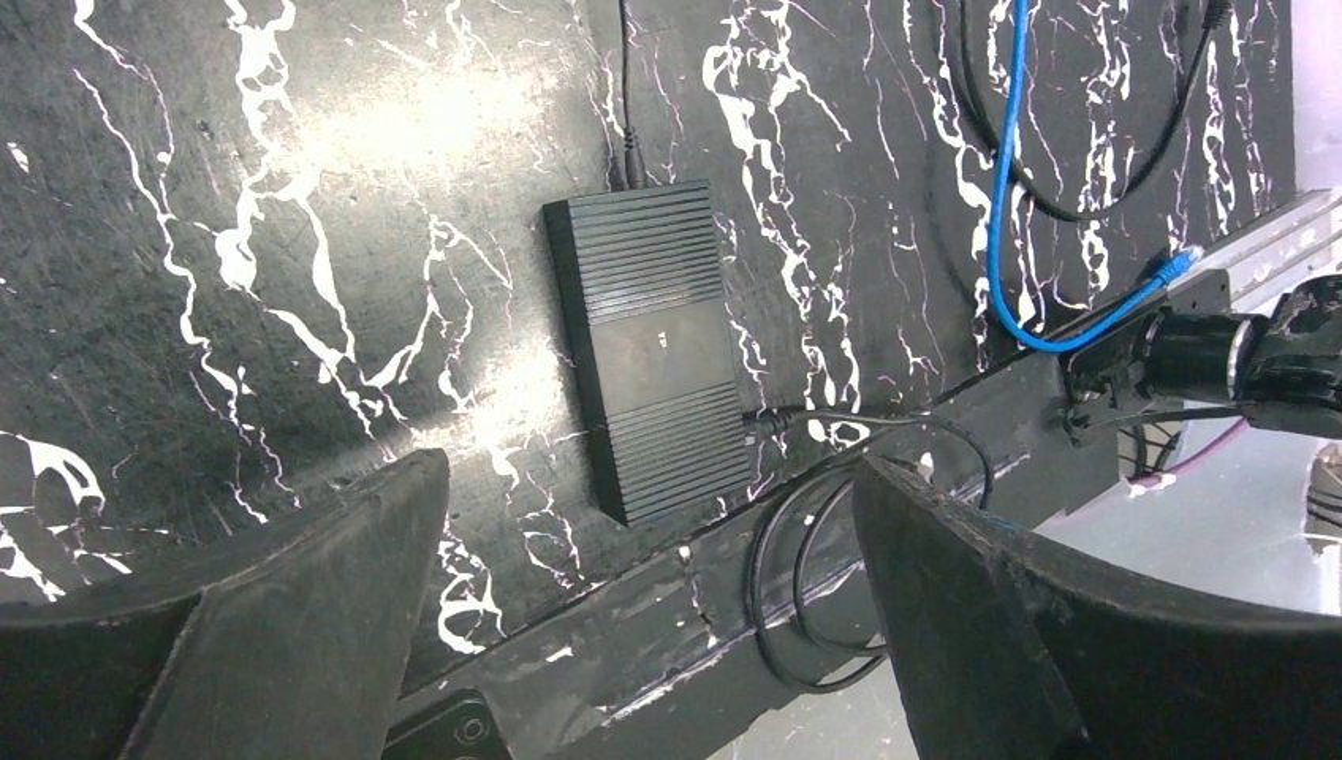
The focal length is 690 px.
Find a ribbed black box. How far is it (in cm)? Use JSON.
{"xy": [630, 238], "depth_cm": 28.0}
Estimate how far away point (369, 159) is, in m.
0.254
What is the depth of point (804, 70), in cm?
33.5
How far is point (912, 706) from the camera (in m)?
0.117
